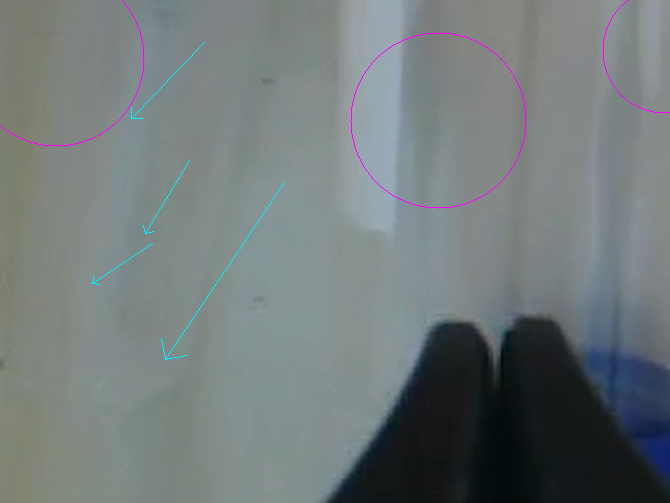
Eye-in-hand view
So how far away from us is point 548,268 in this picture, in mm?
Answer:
208 mm.
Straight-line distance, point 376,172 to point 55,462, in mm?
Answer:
79 mm.
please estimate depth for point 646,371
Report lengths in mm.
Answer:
210 mm.
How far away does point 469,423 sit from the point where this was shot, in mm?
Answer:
96 mm.
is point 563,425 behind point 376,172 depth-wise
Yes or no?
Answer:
No.
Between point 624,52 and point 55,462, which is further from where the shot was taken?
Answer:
Point 55,462.
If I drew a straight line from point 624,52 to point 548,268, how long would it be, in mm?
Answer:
40 mm.
